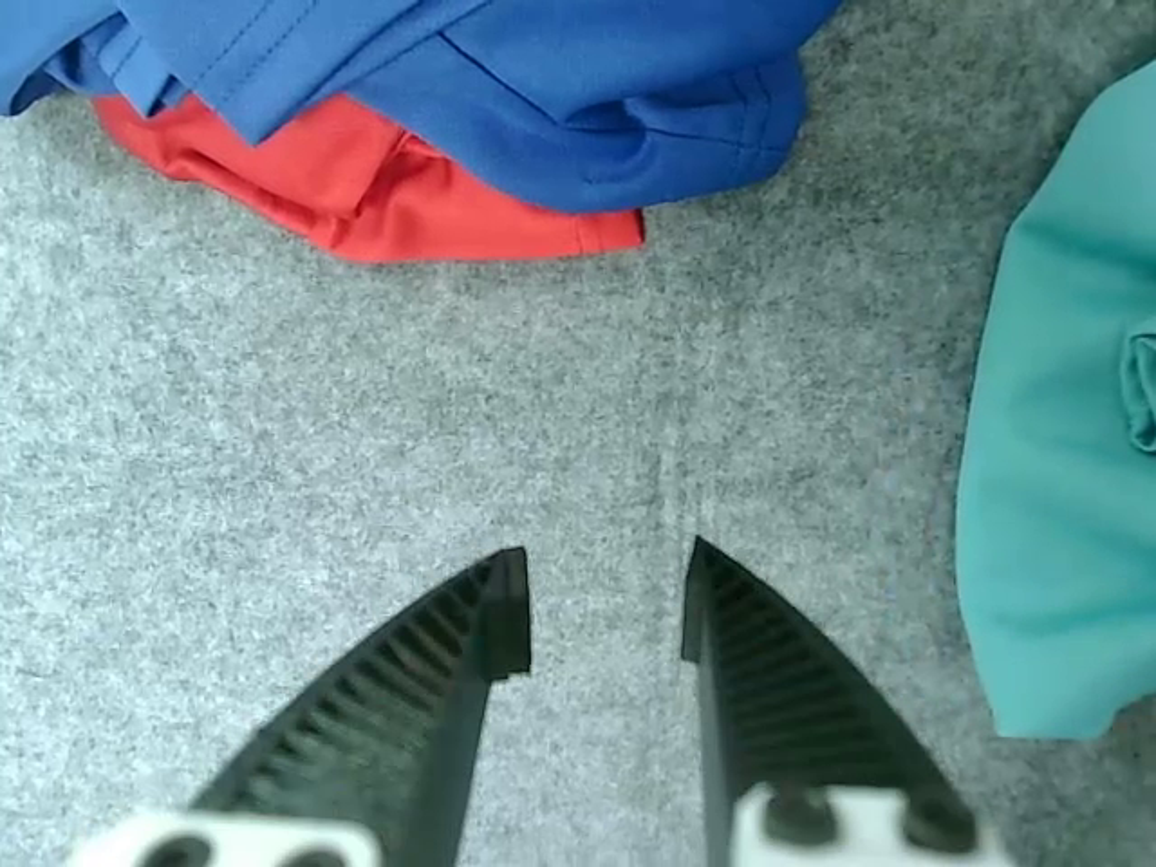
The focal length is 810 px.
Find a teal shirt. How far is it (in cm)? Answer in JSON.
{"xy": [1066, 450], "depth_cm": 21.4}
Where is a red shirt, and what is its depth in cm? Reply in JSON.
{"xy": [398, 199], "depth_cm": 22.1}
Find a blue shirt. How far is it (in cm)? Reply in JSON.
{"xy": [508, 74], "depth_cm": 17.6}
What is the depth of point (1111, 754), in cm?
24.3
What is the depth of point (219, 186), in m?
0.226
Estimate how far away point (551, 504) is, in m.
0.245
